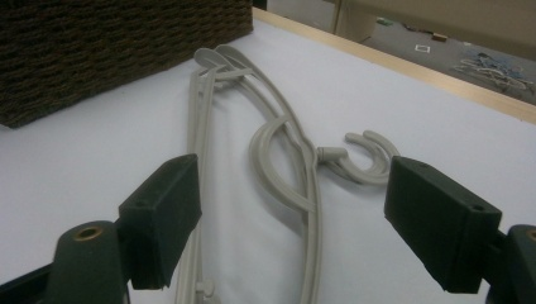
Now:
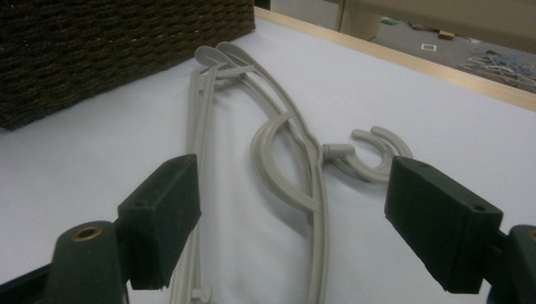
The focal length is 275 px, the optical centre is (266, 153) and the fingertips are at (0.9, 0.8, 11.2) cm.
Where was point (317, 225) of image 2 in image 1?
[311, 224]
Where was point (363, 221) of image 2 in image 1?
[354, 220]
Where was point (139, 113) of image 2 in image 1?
[140, 113]
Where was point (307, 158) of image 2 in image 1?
[303, 161]
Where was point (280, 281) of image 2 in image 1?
[276, 276]
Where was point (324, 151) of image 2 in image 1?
[318, 154]
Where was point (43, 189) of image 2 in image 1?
[45, 187]
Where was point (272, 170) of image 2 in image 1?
[269, 171]
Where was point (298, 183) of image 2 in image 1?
[294, 184]
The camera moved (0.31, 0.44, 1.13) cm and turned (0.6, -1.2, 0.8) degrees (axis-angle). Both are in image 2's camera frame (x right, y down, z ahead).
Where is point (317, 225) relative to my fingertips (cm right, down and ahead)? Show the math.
In image 1: (311, 224)
Lens distortion: small
Corrected for the turn = (311, 224) rotated by (-0.6, 1.2, -0.8) degrees = (318, 227)
Shift in y = 227 − 225 = 2 px, too small to triangulate
Depth ≈ 19.8 cm
Right of the camera = (x − centre x) × depth ÷ focal length = (317 − 266) × 19.8 ÷ 275 = 3.7 cm
Down from the camera = (y − centre y) × depth ÷ focal length = (225 − 153) × 19.8 ÷ 275 = 5.2 cm
Offset = (right, down, depth) − fingertips = (3.7, 5.2, 19.8) − (0.9, 0.8, 11.2) = (2.8, 4.4, 8.6) cm
Would closing now pinch that exact spot? no
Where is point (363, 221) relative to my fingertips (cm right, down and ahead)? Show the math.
In image 1: (354, 220)
Lens distortion: small
Corrected for the turn = (354, 220) rotated by (-0.6, 1.2, -0.8) degrees = (362, 222)
Shift in x = 362 − 363 = -1 px, too small to triangulate
Depth ≈ 20.6 cm
Right of the camera = (x − centre x) × depth ÷ focal length = (363 − 266) × 20.6 ÷ 275 = 7.3 cm
Down from the camera = (y − centre y) × depth ÷ focal length = (221 − 153) × 20.6 ÷ 275 = 5.1 cm
Offset = (right, down, depth) − fingertips = (7.3, 5.1, 20.6) − (0.9, 0.8, 11.2) = (6.4, 4.3, 9.4) cm
Would closing now pinch that exact spot? no
